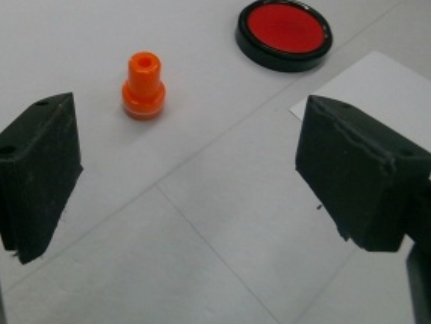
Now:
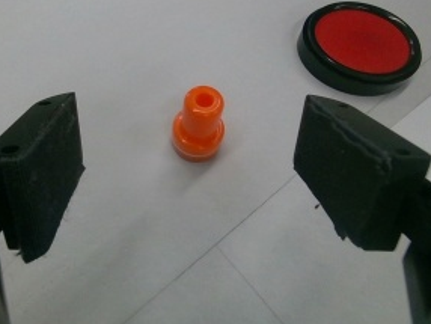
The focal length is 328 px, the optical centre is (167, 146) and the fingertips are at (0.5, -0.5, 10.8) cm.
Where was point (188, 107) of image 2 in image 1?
[132, 69]
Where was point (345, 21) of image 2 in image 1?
[272, 13]
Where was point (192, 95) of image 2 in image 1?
[134, 59]
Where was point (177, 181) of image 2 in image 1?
[125, 137]
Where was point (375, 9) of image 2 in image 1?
[296, 3]
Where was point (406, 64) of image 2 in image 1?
[320, 45]
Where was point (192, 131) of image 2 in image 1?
[136, 91]
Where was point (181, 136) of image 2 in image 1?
[129, 97]
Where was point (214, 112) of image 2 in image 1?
[153, 71]
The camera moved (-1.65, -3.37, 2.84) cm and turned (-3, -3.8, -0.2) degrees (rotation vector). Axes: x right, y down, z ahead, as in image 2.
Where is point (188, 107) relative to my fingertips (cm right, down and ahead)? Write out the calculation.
In image 1: (132, 69)
Lens distortion: small
Without the rotation = (132, 69) rotated by (3, 3.8, 0.2) degrees = (154, 51)
Parallax in y = 51 - 107 = -56 px
Pixels from centre = 51 - 146 = -95 px
Depth = (focal length * move down - pixels from centre * move ahead) / parallax = (328 * (-3.37) - (-95) * 2.84) / (-56) = (-1105.36 - (-269.8)) / (-56) = -835.56 / (-56) = 14.9 cm
Right of the camera = (x - centre x) * depth / focal length = (188 - 167) * 14.9 / 328 = 1.0 cm
Down from the camera = (y - centre y) * depth / focal length = (107 - 146) * 14.9 / 328 = -1.8 cm
Offset = (right, down, depth) - fingertips = (1.0, -1.8, 14.9) - (0.5, -0.5, 10.8) = (0.5, -1.3, 4.1) cm
Between the fingers? no
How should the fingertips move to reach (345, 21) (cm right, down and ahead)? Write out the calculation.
In image 1: (272, 13)
Lens distortion: small
Without the rotation = (272, 13) rotated by (3, 3.8, 0.2) degrees = (300, -11)
Parallax in x = 300 - 345 = -45 px
Pixels from centre = 300 - 167 = 133 px
Depth = (focal length * move right - pixels from centre * move ahead) / parallax = (328 * (-1.65) - 133 * 2.84) / (-45) = (-541.2 - 377.72) / (-45) = -918.92 / (-45) = 20.4 cm
Right of the camera = (x - centre x) * depth / focal length = (345 - 167) * 20.4 / 328 = 11.1 cm
Down from the camera = (y - centre y) * depth / focal length = (21 - 146) * 20.4 / 328 = -7.8 cm
Offset = (right, down, depth) - fingertips = (11.1, -7.8, 20.4) - (0.5, -0.5, 10.8) = (10.6, -7.3, 9.6) cm
Between the fingers? no
